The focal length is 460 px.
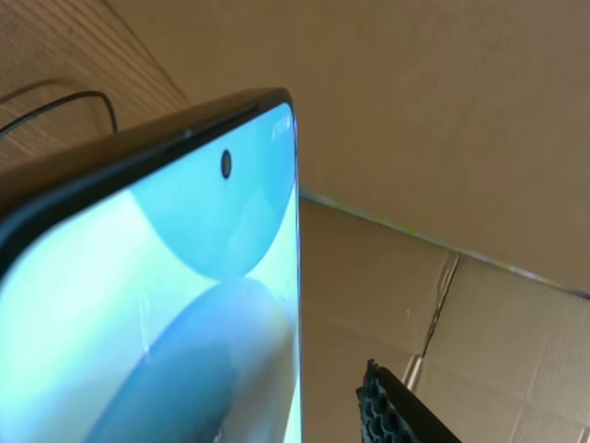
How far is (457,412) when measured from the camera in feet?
2.844

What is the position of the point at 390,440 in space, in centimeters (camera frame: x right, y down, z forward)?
(1.5, 3.5, 7.4)

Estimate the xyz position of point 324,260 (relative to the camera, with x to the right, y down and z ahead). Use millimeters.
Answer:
(58, 79, 944)

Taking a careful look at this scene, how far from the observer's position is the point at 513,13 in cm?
25.6

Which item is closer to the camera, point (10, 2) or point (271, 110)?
point (271, 110)

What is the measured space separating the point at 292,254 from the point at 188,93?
0.545 meters

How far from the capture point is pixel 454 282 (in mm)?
908

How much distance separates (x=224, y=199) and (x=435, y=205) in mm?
646

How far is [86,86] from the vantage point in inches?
16.41

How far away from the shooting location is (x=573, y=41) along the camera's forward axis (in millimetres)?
260

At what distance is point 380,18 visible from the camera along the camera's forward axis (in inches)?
11.88

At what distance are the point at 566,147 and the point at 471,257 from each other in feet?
1.865

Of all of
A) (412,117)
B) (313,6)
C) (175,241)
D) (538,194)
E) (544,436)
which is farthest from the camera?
(544,436)

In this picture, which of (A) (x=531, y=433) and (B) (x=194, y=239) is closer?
(B) (x=194, y=239)

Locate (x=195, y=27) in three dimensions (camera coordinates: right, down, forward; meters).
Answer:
(-0.089, -0.173, 0.402)

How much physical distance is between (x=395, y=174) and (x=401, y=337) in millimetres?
420

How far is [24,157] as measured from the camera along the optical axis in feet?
1.223

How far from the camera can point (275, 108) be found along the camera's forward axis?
0.231ft

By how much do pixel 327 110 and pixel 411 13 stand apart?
0.644 feet

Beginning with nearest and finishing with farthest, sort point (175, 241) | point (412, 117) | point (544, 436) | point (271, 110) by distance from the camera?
point (175, 241), point (271, 110), point (412, 117), point (544, 436)

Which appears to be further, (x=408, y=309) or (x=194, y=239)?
(x=408, y=309)

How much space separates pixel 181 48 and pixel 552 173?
14.62 inches

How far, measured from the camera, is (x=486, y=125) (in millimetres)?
386
